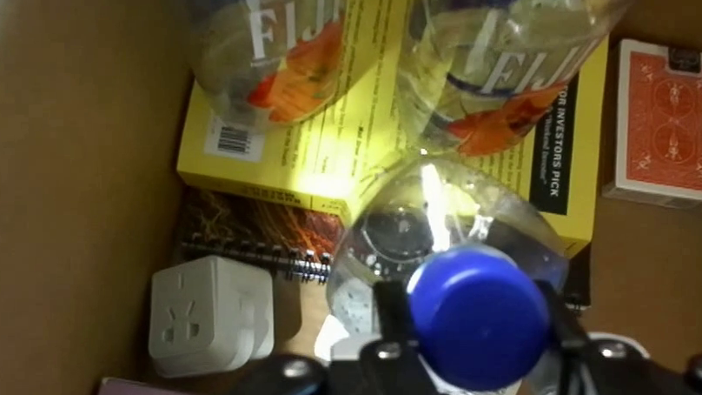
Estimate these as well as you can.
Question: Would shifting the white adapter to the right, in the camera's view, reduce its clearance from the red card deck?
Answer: Yes

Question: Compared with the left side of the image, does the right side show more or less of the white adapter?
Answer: Less

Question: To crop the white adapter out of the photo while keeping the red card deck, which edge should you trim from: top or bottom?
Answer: Bottom

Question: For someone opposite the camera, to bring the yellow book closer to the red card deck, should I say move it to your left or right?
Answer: Left

